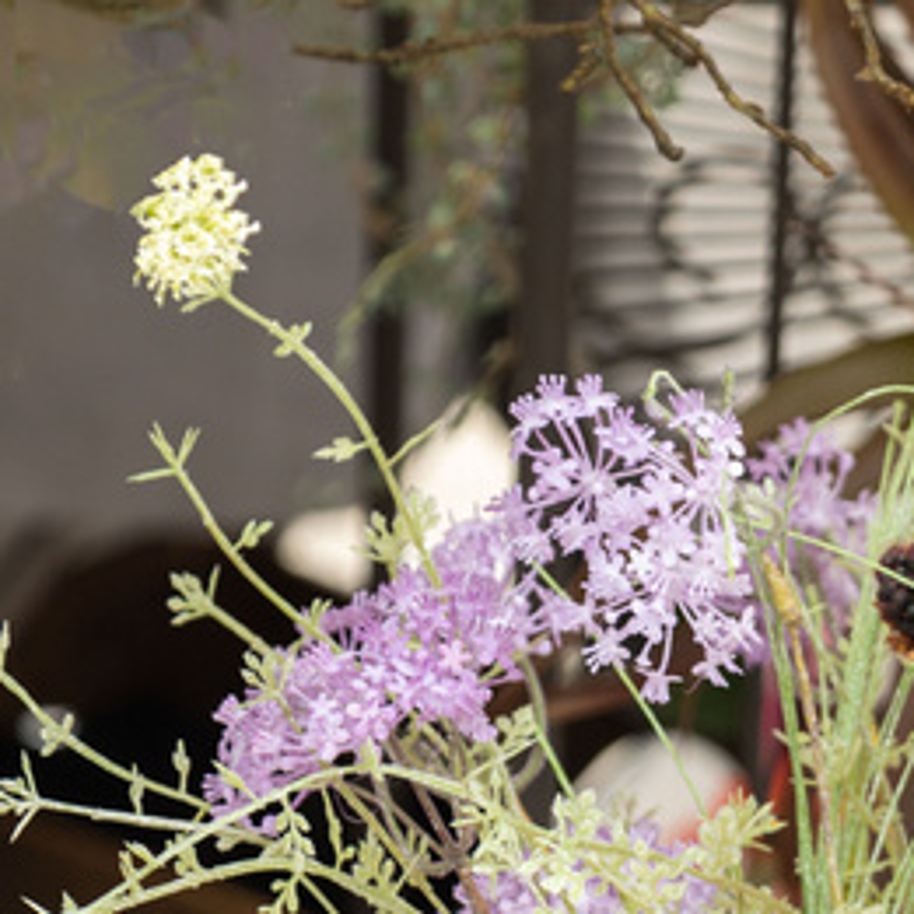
From the image, the width of the white seed head is estimated at 0.9in.
